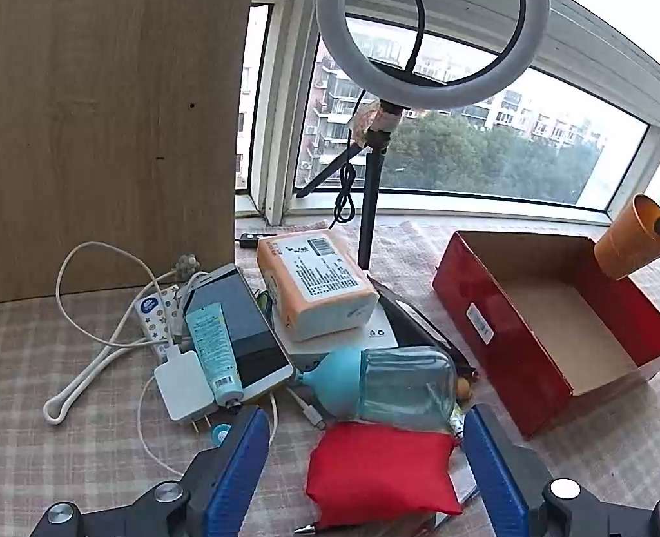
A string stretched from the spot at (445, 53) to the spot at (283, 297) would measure 43.6cm.
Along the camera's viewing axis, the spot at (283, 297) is 35.2cm out.
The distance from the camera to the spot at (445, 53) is 51.1cm.
